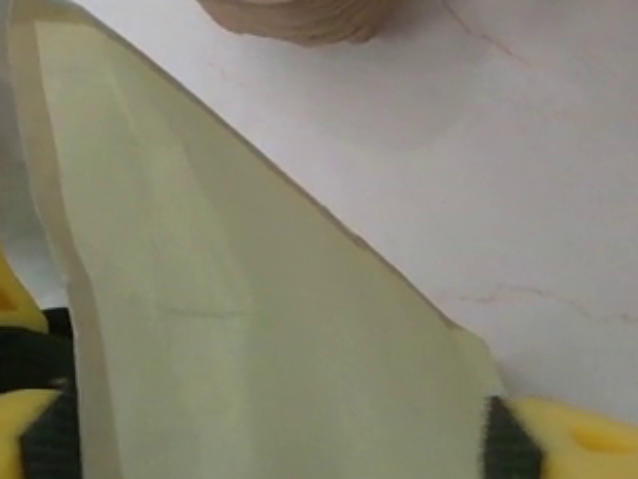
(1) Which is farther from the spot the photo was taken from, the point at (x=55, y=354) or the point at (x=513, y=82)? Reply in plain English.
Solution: The point at (x=513, y=82) is further.
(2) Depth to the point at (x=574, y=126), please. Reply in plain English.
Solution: Close to 35.1 cm.
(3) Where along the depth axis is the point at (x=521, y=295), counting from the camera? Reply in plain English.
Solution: Roughly 34.1 cm.
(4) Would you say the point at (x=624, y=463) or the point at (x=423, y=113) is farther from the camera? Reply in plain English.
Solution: The point at (x=423, y=113) lies farther out.
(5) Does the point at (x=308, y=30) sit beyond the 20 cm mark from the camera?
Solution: yes
